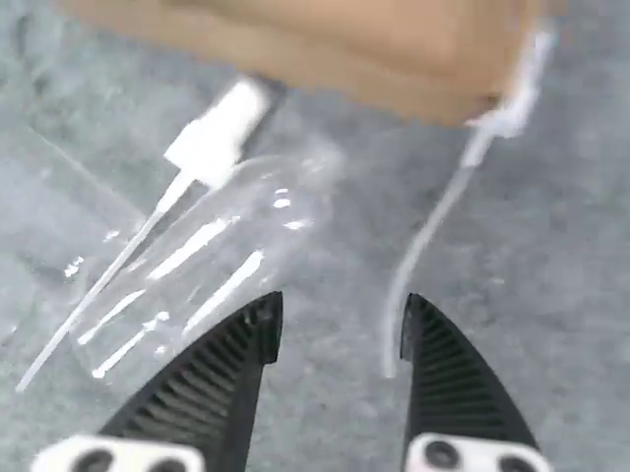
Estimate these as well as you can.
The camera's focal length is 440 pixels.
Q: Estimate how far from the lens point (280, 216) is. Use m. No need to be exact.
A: 0.19 metres.
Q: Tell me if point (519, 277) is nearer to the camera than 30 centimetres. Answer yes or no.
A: Yes.
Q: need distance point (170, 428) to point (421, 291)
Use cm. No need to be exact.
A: 13 centimetres.
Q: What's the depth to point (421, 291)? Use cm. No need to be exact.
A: 19 centimetres.
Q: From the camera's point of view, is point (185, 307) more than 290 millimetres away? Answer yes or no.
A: No.
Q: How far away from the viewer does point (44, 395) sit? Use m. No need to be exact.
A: 0.19 metres.
